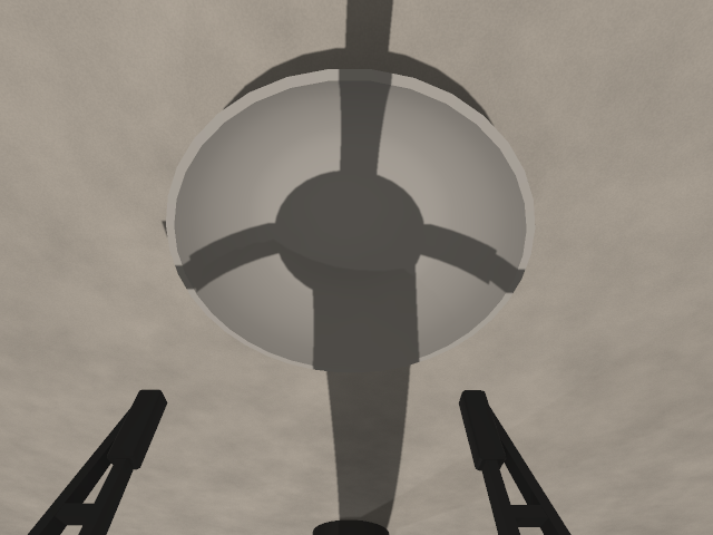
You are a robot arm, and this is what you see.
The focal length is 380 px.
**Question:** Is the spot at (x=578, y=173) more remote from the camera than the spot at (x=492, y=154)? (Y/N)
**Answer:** Y.

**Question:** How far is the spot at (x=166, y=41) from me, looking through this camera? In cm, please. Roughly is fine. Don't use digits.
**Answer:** Thirteen centimetres.

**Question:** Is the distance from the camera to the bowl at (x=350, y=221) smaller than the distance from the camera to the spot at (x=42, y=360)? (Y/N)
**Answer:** Y.

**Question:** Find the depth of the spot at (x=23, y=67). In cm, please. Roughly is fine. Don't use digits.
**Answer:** Fourteen centimetres.

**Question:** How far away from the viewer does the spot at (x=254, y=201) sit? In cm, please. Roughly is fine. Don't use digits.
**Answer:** Sixteen centimetres.

